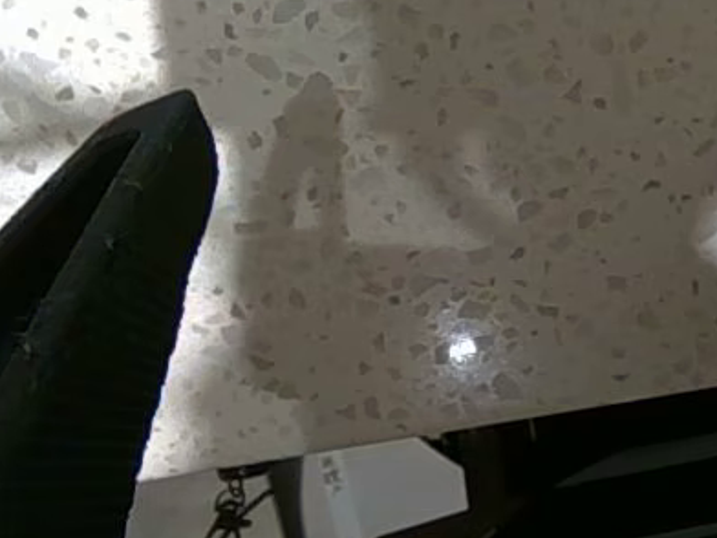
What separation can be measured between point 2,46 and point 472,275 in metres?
0.09

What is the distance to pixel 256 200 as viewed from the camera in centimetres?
22.3

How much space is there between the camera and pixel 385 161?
219 millimetres

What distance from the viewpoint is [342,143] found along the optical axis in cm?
21.8

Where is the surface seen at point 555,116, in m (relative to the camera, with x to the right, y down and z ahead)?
(0.036, -0.028, 0.214)

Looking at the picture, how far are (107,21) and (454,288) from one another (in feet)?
0.26

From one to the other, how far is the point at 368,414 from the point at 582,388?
44 mm

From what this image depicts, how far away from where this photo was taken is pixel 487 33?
0.680 feet

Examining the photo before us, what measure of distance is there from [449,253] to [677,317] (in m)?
0.05

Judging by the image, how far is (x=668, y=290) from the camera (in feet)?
0.76

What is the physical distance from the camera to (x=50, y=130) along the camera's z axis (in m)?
0.22

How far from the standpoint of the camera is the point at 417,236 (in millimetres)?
227

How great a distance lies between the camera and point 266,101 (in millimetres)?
214

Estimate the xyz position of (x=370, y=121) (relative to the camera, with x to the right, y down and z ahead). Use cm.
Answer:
(0.3, -2.7, 21.6)

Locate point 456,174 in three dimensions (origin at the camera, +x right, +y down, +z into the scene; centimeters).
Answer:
(1.8, -1.7, 22.0)

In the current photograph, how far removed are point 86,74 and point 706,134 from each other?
0.11 m

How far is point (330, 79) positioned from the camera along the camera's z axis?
0.21 metres
